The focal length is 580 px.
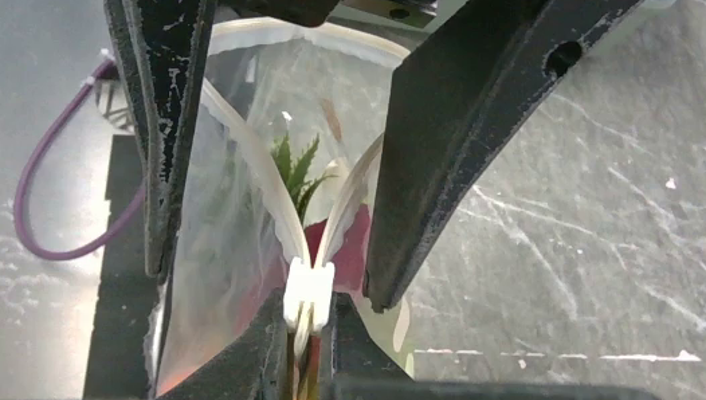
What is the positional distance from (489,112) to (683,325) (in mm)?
529

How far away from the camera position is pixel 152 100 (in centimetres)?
11.8

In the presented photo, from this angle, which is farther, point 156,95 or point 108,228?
point 108,228

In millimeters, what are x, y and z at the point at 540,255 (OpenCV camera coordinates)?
(179, 54, 561)

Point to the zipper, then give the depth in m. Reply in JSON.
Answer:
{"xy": [309, 290], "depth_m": 0.129}

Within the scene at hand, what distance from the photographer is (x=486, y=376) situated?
1.675ft

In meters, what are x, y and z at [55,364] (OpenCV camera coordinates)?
(-0.243, 0.134, 0.461)

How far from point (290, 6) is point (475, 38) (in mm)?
54

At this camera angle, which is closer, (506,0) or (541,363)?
(506,0)

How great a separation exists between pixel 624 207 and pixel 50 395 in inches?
21.93

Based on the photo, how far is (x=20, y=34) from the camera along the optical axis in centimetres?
56.7

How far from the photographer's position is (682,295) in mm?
567

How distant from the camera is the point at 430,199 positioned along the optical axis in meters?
0.14

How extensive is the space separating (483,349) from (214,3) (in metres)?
0.47

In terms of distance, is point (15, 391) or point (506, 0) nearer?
point (506, 0)

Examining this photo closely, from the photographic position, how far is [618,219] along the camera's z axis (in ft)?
1.93

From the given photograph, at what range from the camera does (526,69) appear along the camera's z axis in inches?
5.06

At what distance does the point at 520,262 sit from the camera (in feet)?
1.82
